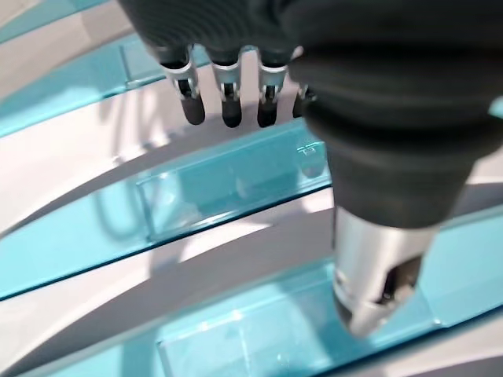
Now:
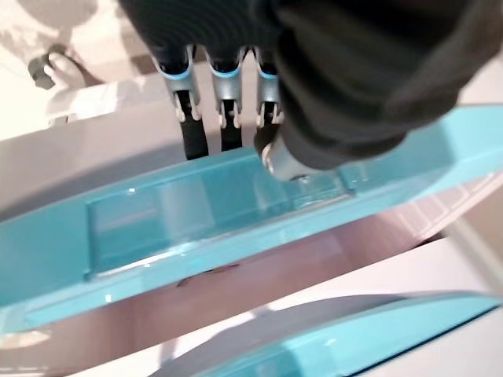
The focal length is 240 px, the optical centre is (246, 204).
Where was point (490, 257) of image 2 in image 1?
out of view
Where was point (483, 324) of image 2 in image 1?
out of view
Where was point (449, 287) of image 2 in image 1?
out of view
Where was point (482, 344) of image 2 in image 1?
out of view
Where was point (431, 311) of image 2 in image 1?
out of view
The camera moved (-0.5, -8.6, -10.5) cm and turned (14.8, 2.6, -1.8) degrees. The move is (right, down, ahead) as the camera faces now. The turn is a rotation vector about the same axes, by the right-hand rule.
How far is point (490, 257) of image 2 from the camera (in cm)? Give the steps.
Match in image 1: out of view, so can't triangulate
Estimated depth ~ 22.9 cm
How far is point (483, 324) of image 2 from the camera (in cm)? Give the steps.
Match in image 1: out of view, so can't triangulate
Estimated depth ~ 19.4 cm
